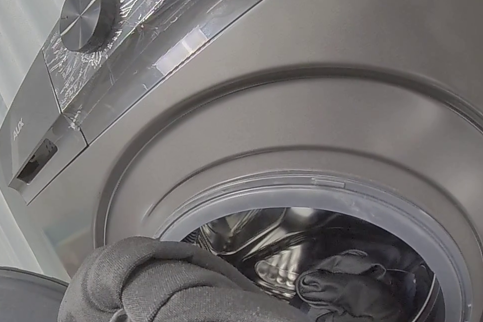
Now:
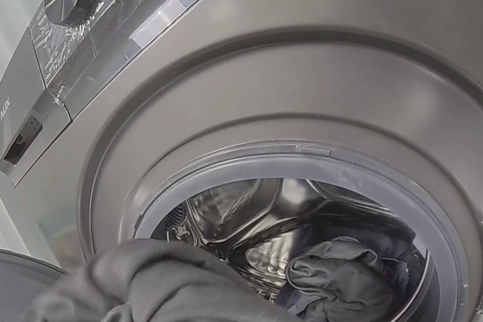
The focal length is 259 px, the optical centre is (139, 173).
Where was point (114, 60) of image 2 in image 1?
[132, 89]
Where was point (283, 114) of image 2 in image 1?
[299, 146]
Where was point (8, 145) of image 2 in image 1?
[21, 165]
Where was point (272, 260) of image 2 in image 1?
[281, 272]
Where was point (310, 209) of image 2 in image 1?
[319, 223]
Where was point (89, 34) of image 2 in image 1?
[106, 62]
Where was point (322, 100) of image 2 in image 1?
[337, 133]
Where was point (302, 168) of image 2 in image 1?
[317, 198]
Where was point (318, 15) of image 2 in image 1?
[336, 52]
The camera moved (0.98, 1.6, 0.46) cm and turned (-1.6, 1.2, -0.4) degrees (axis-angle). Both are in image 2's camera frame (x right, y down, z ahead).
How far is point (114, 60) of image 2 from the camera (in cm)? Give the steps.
In image 1: (132, 89)
Lens distortion: too large to triangulate
Depth by eye ≈ 19.1 cm
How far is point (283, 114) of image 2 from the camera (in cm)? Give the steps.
In image 1: (299, 146)
Lens distortion: too large to triangulate
Depth by eye ≈ 14.8 cm
